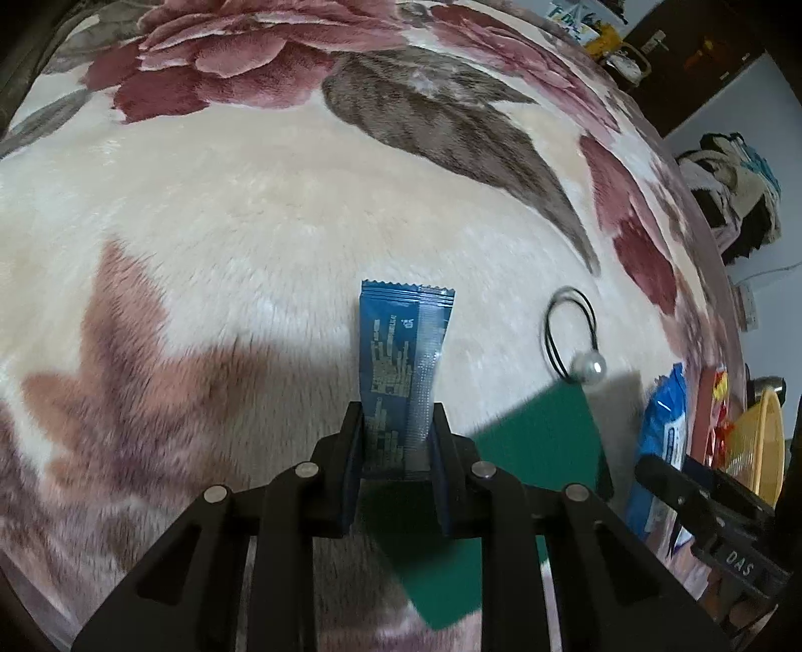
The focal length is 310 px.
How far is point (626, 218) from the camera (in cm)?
25.1
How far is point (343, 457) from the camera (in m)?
0.083
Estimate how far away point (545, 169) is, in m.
0.227
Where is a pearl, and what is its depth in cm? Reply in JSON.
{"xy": [589, 365], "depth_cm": 16.4}
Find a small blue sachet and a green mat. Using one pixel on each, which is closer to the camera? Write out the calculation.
Small blue sachet: pixel (401, 341), depth ≈ 10.8 cm
Green mat: pixel (542, 442), depth ≈ 15.1 cm
Compare the depths: 10.8 < 15.1
Closer to the camera: small blue sachet
